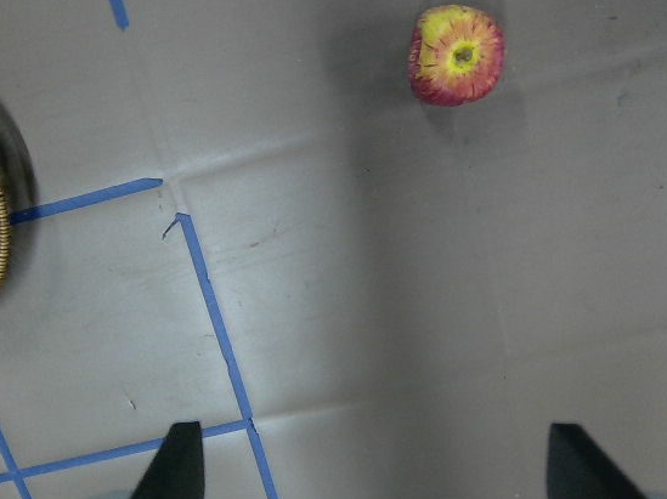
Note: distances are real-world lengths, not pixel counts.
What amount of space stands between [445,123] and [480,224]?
90 millimetres

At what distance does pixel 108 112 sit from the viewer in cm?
45.4

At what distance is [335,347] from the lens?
1.660ft

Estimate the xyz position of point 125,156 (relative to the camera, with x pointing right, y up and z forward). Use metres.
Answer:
(-0.172, 0.077, 0.463)

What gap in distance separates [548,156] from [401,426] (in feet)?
0.90

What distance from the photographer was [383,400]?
20.42 inches

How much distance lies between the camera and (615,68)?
453 millimetres

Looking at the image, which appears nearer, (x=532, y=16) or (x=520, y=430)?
(x=532, y=16)

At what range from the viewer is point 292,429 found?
0.53 metres

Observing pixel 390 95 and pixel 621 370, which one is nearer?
pixel 390 95

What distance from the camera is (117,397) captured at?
51.5 centimetres

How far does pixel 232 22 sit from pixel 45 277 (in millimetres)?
270

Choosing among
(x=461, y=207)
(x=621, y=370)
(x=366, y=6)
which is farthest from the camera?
(x=621, y=370)

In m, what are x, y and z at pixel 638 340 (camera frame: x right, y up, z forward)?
(0.271, -0.081, 0.507)

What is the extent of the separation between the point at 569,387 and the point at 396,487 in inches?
7.34

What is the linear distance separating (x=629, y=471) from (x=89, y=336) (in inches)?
20.46

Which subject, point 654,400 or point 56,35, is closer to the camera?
point 56,35

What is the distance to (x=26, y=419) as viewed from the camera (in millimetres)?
519

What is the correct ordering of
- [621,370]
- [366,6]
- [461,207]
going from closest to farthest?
[366,6], [461,207], [621,370]

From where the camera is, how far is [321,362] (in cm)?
50.9

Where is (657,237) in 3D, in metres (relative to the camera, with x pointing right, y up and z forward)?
(0.275, 0.010, 0.485)

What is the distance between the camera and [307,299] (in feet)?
1.62

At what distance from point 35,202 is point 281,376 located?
0.26 metres
